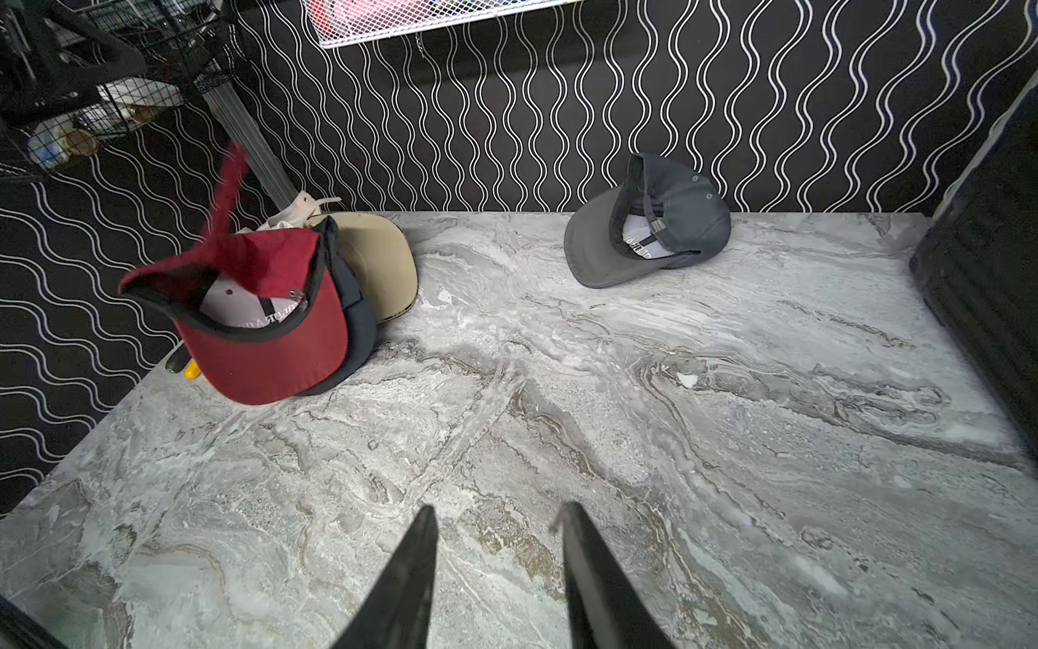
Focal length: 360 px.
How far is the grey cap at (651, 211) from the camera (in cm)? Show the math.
Physical span: about 22.2 cm
Opposite edges: (565, 234), (716, 195)
Apparent span = sqrt((716 - 565)^2 + (234 - 195)^2) = 156 px
Distance from the camera = focal length * physical span / apparent span = 360 * 22.2 / 156 = 51.2 cm
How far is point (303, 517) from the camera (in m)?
0.395
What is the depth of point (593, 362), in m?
0.450
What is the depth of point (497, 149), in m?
0.654
